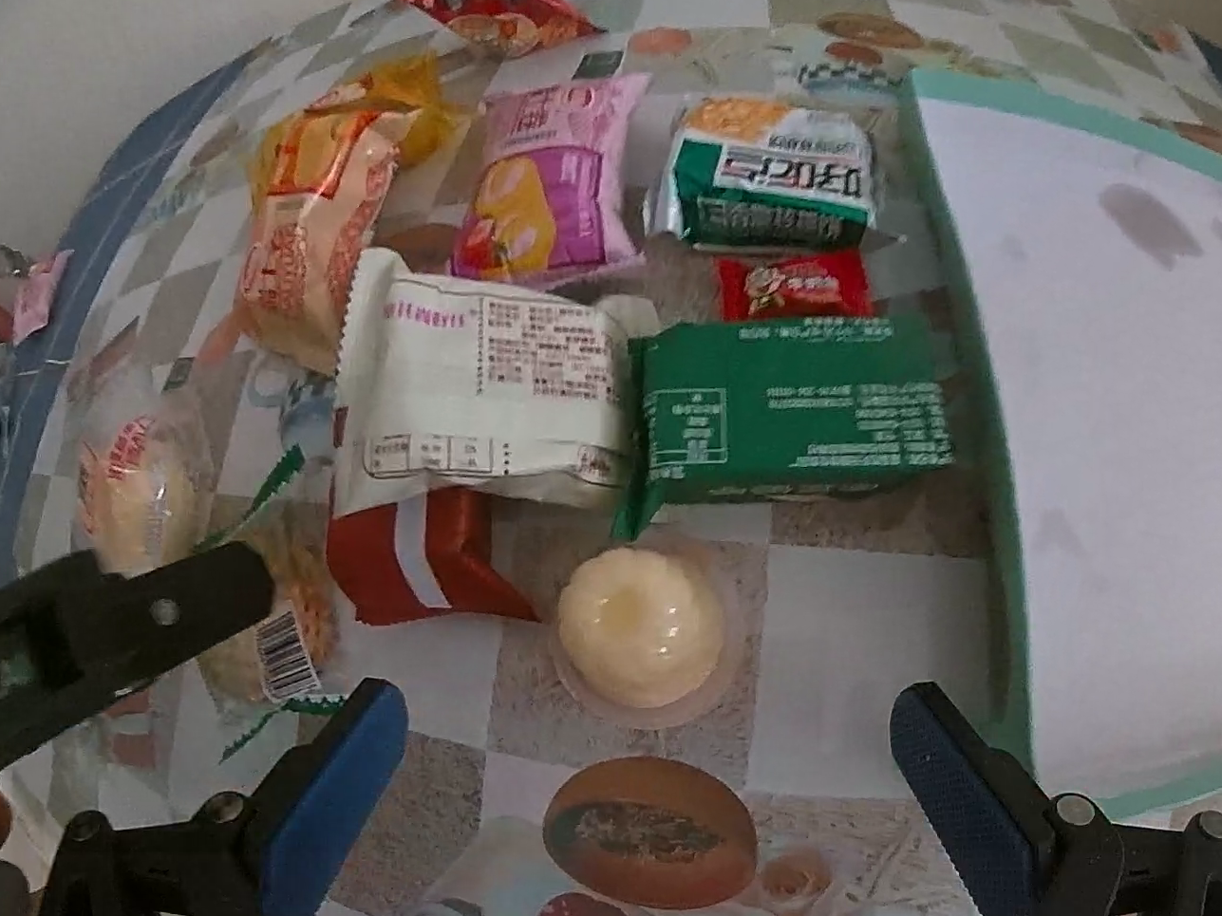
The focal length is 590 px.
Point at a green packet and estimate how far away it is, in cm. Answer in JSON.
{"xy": [788, 406], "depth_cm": 12.3}
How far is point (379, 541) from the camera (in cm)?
12.9
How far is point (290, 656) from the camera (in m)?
0.133
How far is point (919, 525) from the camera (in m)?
0.136
